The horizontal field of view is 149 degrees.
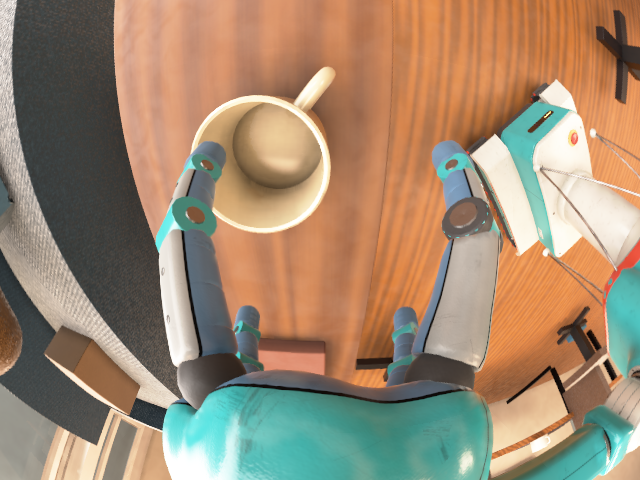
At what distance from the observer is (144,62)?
164 millimetres

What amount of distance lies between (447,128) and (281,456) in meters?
0.782

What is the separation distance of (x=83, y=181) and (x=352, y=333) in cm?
63.0

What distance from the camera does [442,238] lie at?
0.819 m

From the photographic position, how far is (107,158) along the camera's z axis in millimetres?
411

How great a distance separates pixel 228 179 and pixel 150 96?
14.1 centimetres

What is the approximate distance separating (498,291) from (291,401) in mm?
1321

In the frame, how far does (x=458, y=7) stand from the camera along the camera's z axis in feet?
1.277

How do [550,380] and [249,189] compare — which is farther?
[550,380]

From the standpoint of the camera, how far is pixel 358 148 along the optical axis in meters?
0.224

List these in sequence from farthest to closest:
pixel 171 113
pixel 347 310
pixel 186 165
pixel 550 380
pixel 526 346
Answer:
pixel 550 380, pixel 526 346, pixel 347 310, pixel 171 113, pixel 186 165

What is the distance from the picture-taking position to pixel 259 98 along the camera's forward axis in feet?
0.425

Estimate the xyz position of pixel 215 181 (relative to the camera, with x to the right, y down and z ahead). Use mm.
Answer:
(-38, -21, 82)

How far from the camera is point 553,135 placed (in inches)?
14.35

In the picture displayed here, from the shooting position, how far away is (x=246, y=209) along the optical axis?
0.199 m

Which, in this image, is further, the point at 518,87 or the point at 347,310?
the point at 518,87

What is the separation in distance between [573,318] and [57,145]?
9.694ft

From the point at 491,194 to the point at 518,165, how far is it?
0.687 feet

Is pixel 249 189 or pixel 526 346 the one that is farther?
pixel 526 346

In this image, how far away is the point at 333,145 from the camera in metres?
0.223

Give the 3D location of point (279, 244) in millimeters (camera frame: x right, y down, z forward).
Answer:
(-48, 5, 289)

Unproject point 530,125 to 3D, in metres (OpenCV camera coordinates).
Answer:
(0.554, -0.301, 0.430)

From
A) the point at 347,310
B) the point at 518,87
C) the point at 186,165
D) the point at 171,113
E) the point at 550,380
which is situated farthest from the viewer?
the point at 550,380
